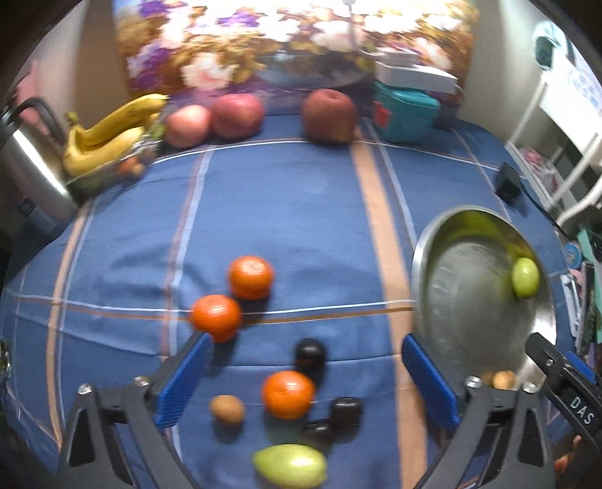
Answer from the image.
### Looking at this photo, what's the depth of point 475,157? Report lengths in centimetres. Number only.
30.6

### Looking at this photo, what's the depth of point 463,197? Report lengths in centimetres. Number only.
25.6

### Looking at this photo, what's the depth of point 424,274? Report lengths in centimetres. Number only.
17.8

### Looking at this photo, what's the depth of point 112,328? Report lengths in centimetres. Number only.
17.4

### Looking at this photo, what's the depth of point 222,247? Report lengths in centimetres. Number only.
21.5

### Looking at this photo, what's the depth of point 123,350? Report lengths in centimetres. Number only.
16.6

